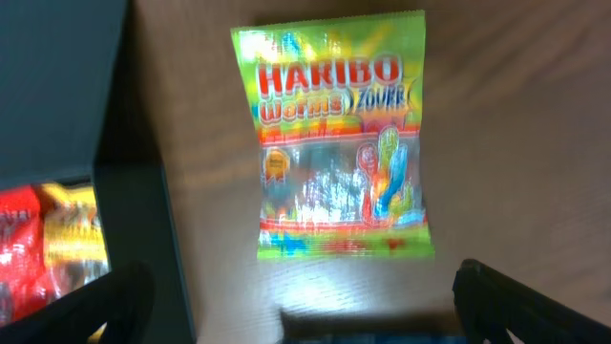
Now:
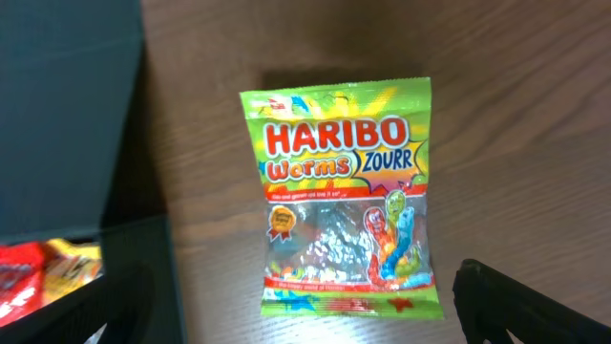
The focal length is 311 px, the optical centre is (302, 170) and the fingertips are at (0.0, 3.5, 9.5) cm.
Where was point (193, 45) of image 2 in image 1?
out of view
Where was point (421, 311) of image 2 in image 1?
[413, 250]
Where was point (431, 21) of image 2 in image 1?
out of view
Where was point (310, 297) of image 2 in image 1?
[305, 239]
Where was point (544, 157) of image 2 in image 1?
[539, 96]
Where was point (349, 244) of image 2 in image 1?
[342, 183]
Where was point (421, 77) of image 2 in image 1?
[415, 11]
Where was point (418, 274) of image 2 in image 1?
[411, 213]
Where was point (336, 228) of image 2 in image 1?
[329, 168]
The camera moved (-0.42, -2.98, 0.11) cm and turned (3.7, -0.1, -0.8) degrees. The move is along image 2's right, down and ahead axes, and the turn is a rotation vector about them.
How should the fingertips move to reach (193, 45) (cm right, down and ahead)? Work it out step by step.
In image 1: out of view, so can't triangulate
Depth ≈ 27.7 cm
Right of the camera ≈ -9.8 cm
Down from the camera ≈ -11.3 cm
From the fingertips = (right, down, depth) − fingertips = (-9.8, -11.3, 27.7) − (0.0, 3.5, 9.5) = (-9.8, -14.8, 18.2) cm
Would the fingertips close on that exact spot? no
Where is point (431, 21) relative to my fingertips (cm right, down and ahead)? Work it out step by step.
In image 1: out of view, so can't triangulate
Depth ≈ 24.4 cm
Right of the camera = (x − centre x) × depth ÷ focal length = (431 − 302) × 24.4 ÷ 311 = 10.1 cm
Down from the camera = (y − centre y) × depth ÷ focal length = (21 − 170) × 24.4 ÷ 311 = -11.7 cm
From the fingertips = (right, down, depth) − fingertips = (10.1, -11.7, 24.4) − (0.0, 3.5, 9.5) = (10.1, -15.2, 14.9) cm
Would the fingertips close on that exact spot? no
